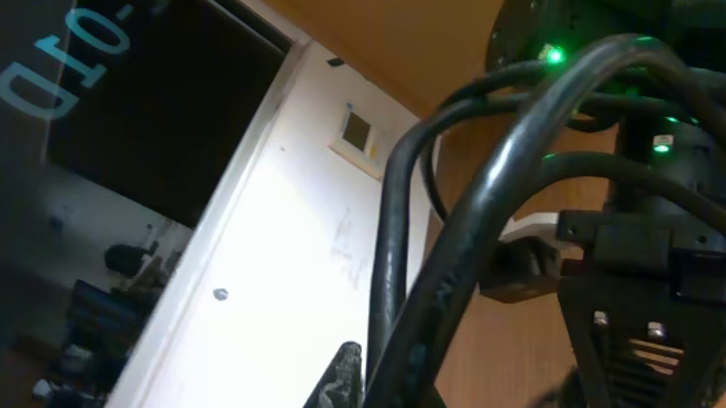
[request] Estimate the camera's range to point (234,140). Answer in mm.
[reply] Estimated at 794 millimeters.
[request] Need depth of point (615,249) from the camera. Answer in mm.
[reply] Somewhere near 171 millimeters.
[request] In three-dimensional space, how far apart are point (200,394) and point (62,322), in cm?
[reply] It comes to 18.8 centimeters.
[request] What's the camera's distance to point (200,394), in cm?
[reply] Roughly 55.1 centimeters from the viewpoint.
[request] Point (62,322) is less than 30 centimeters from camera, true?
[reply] no
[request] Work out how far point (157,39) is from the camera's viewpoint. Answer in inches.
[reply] About 30.9 inches from the camera.
